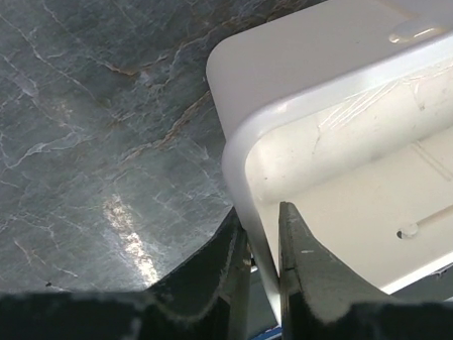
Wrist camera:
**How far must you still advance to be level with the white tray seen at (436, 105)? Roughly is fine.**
6 cm

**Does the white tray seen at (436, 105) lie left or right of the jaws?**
Right

